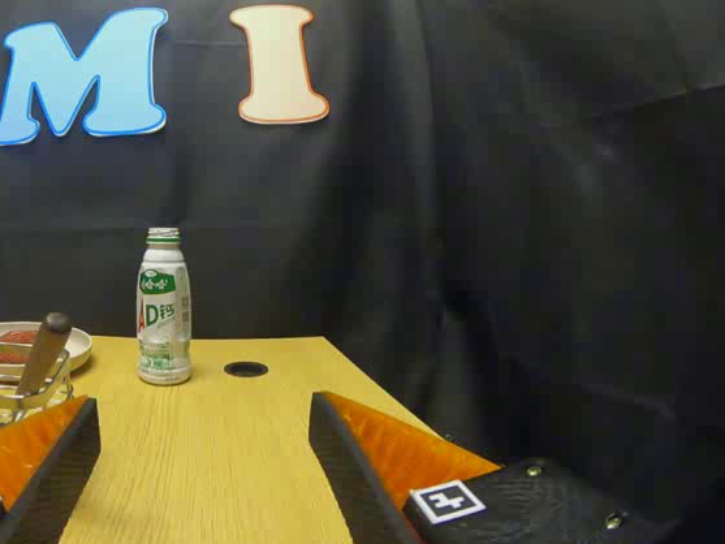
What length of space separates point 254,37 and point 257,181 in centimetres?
34.0

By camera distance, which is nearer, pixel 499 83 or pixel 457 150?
pixel 499 83

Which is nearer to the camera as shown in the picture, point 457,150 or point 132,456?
point 132,456

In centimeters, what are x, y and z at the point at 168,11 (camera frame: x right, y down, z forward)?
(-33.3, -59.2, 62.4)

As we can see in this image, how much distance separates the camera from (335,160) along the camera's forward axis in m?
0.755

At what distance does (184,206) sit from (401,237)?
15.84 inches

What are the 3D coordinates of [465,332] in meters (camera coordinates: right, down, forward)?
(0.187, 0.121, 0.739)

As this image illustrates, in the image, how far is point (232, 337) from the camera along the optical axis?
69.7cm

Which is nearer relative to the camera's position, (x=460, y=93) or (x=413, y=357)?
(x=460, y=93)

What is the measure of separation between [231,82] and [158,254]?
455 mm

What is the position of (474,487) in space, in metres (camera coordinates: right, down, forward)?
(0.031, 0.057, 0.086)

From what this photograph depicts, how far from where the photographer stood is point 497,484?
87 mm

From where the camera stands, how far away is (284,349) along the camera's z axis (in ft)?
1.935

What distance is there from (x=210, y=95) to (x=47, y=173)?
0.337m

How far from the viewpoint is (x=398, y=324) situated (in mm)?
817

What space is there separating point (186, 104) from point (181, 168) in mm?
138

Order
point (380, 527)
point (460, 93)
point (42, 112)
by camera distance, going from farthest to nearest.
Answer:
point (460, 93) → point (42, 112) → point (380, 527)

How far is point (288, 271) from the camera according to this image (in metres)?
0.732

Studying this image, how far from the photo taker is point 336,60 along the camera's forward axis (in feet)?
2.477

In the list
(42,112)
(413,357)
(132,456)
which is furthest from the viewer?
(413,357)

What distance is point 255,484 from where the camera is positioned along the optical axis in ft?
0.846

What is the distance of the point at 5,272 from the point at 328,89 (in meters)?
0.718

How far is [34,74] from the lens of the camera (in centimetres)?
52.8
